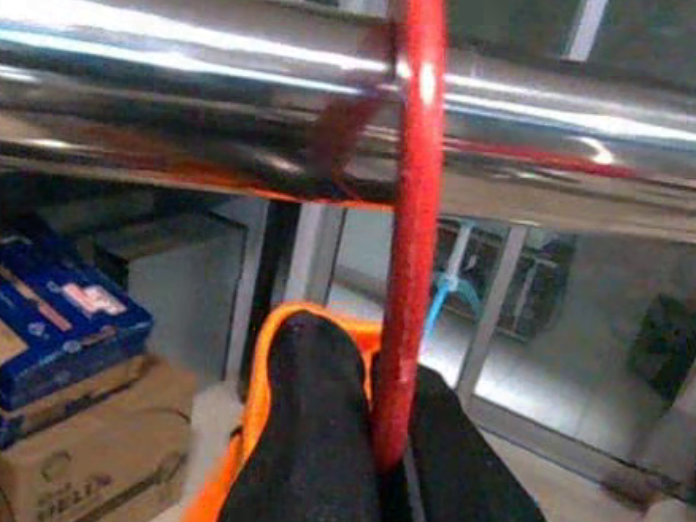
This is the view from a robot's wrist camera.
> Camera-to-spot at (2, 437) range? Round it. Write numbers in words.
thirty-one inches
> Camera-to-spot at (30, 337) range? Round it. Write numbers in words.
thirty-three inches
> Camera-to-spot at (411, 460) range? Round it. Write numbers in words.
three inches
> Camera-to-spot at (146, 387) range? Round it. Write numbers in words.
thirty-nine inches
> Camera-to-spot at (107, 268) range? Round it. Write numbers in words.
forty-five inches
